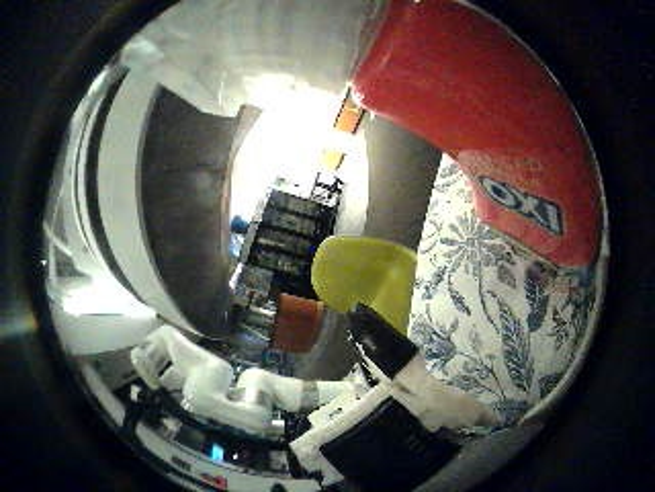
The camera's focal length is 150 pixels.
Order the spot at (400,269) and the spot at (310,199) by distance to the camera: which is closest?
the spot at (400,269)
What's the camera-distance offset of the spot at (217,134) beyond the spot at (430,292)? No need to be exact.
123 centimeters
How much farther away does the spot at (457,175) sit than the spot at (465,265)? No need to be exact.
3 centimeters
